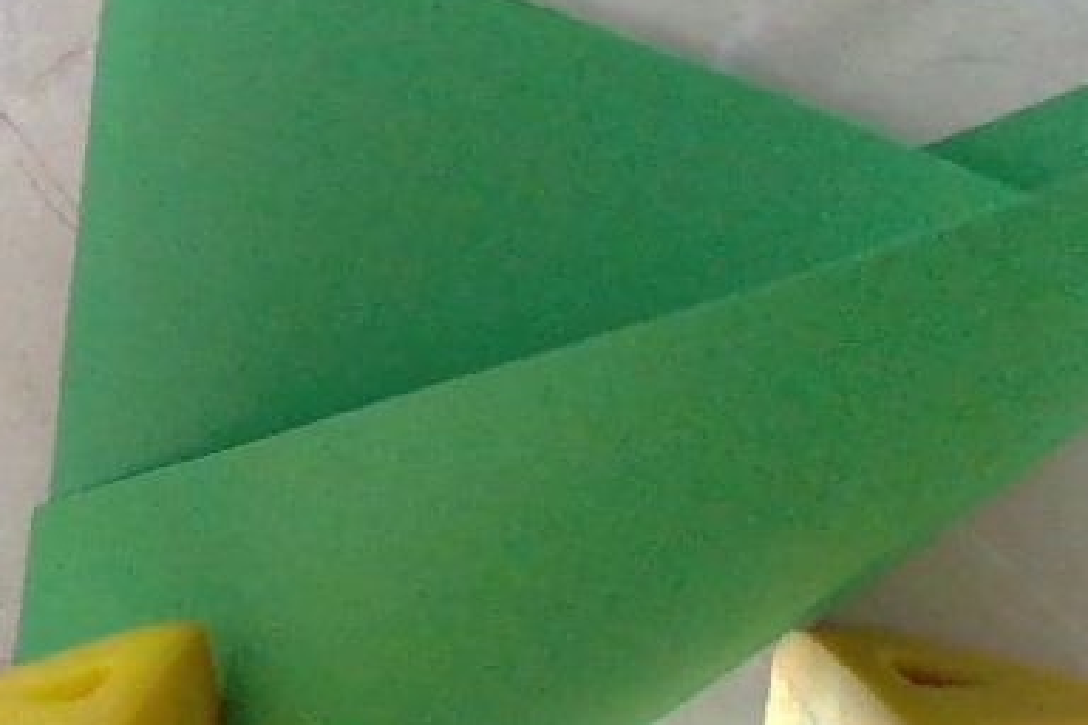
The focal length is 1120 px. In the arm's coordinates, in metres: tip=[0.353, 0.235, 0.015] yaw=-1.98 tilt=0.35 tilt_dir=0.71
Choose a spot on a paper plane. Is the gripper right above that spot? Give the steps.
Paper plane: at (528, 431)
Spot straight below the gripper: (503, 681)
Offset right in the image: about 0.003 m
Offset up in the image: about 0.024 m
Image right, in the arm's axes = (cos(yaw), sin(yaw)) = (cos(-1.98), sin(-1.98)) = (-0.398, -0.917)
Image up, in the arm's axes = (-sin(yaw), cos(yaw)) = (0.917, -0.398)
Move = offset right * image right + offset up * image up = 0.003 * (-0.398, -0.917) + 0.024 * (0.917, -0.398) = (0.021, -0.012) m
New position = tip + move = (0.353, 0.235) + (0.021, -0.012) = (0.374, 0.223) m
Length of the move = sqrt(0.021^2 + (-0.012)^2) = 0.024 m
Lined up (within 0.02 m)? 0.024 >= 0.02, so no
